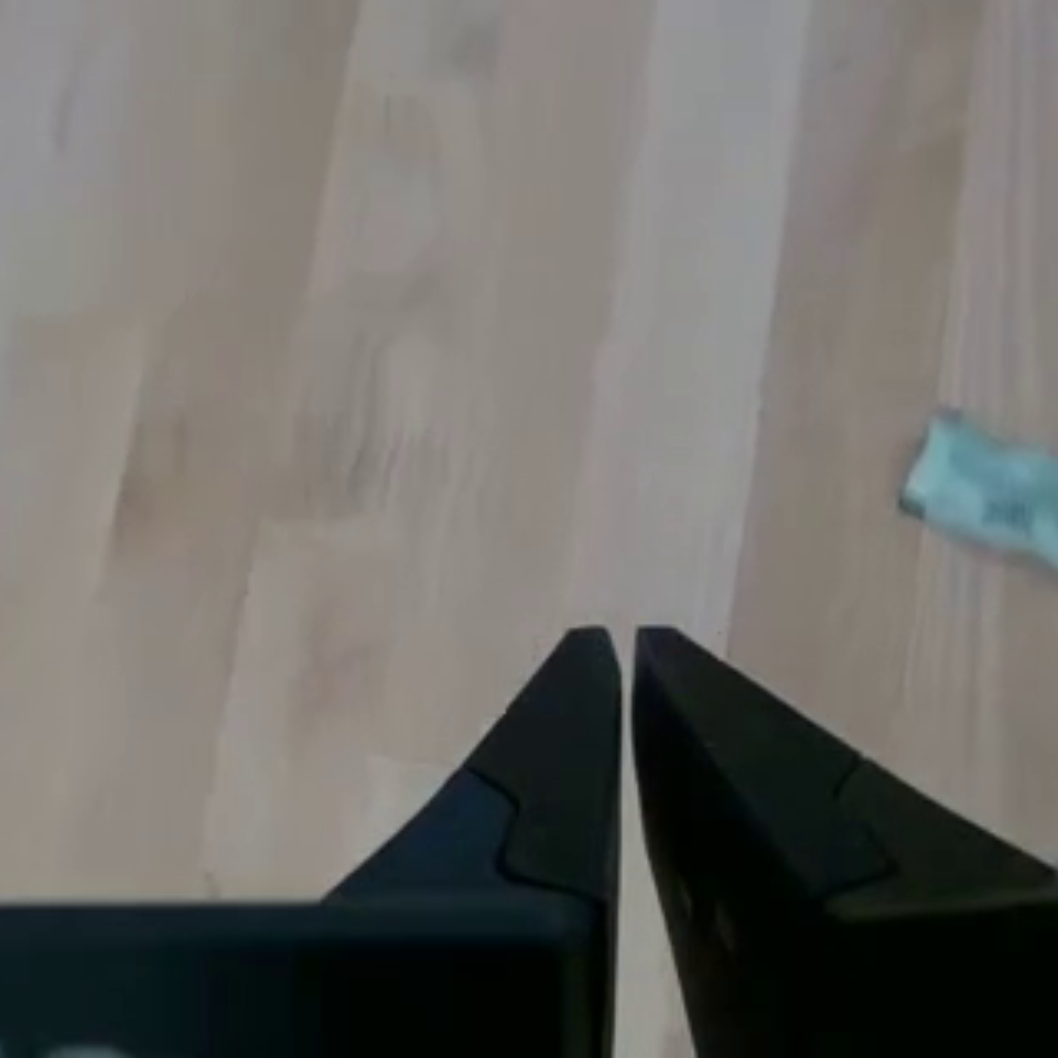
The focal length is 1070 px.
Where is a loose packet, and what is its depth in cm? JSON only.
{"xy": [1033, 507], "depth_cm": 28.1}
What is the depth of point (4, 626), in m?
0.328
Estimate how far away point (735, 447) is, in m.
0.300
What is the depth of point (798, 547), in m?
0.293
